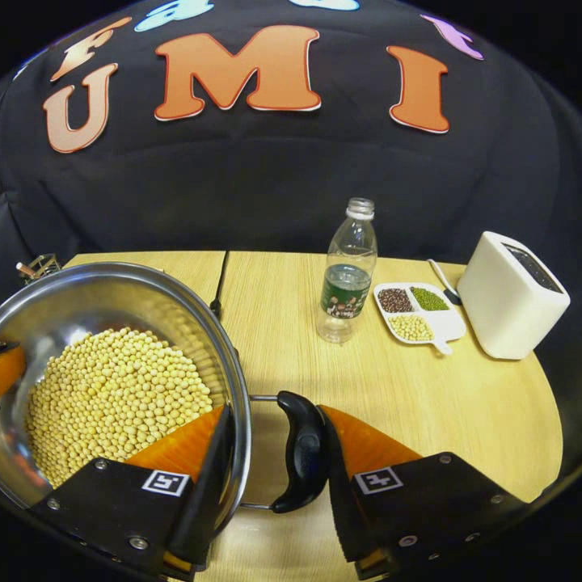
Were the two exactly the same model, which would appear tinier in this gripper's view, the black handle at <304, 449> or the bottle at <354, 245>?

The bottle

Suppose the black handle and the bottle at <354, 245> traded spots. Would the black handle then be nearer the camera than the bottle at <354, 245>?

No

